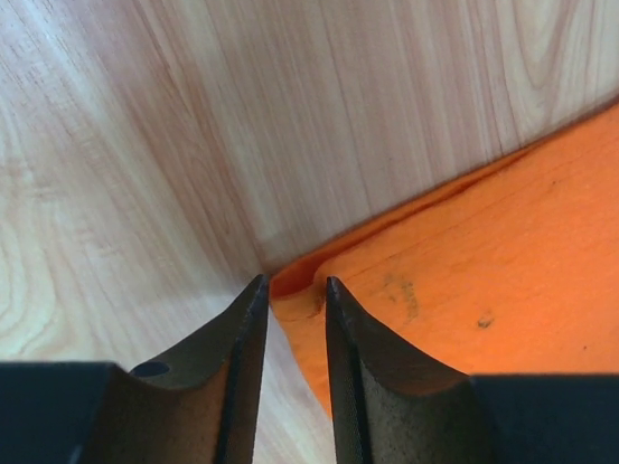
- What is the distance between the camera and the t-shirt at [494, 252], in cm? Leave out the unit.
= 17.7
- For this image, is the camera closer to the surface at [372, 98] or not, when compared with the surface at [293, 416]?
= yes
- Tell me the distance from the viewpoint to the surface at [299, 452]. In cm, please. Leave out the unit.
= 20.3
